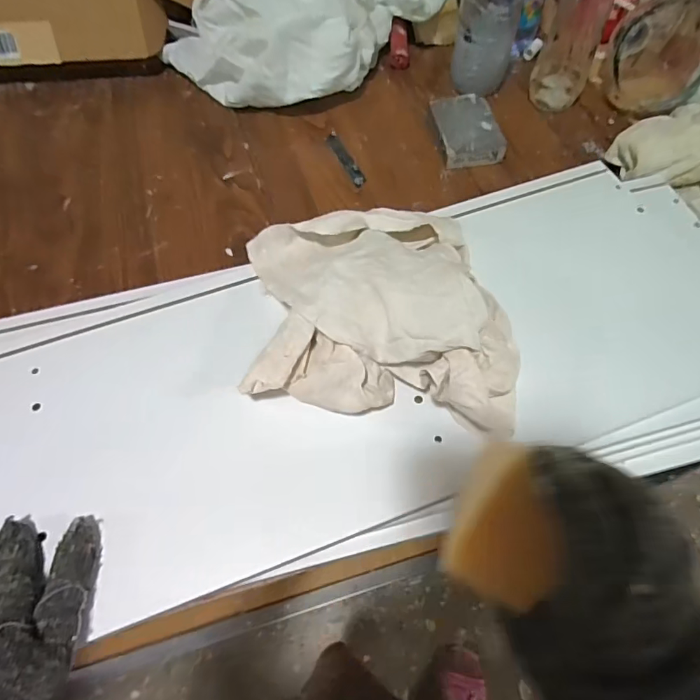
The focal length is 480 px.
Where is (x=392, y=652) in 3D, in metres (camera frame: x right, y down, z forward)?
(0.093, 0.668, 1.056)

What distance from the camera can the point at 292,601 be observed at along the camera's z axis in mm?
1093

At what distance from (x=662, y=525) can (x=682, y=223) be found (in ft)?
1.024

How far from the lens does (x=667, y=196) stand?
450 millimetres

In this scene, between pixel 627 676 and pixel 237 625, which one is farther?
pixel 237 625

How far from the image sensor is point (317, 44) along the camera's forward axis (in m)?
0.557

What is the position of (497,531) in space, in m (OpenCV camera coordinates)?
(0.072, 0.089, 0.233)

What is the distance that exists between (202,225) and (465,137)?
1.014 ft

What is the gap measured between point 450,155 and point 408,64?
0.699ft

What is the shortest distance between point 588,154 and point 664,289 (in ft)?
0.759

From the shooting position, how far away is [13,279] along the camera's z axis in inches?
19.59

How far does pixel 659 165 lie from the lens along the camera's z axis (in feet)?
1.602

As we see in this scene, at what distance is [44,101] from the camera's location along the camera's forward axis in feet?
2.163

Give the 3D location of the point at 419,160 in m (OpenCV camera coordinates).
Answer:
(0.082, -0.223, 0.562)

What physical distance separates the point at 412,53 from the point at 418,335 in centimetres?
55.7

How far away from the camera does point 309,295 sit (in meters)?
0.339

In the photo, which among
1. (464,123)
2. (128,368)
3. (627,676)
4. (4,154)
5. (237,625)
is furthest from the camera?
(237,625)

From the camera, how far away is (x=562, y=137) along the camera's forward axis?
1.901ft

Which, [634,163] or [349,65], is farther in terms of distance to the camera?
[349,65]

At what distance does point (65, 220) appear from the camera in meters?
0.537

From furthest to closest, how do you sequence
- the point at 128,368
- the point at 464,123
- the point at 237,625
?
the point at 237,625 → the point at 464,123 → the point at 128,368

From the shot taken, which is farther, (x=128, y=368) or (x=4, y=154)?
(x=4, y=154)

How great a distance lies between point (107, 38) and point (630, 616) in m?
0.793
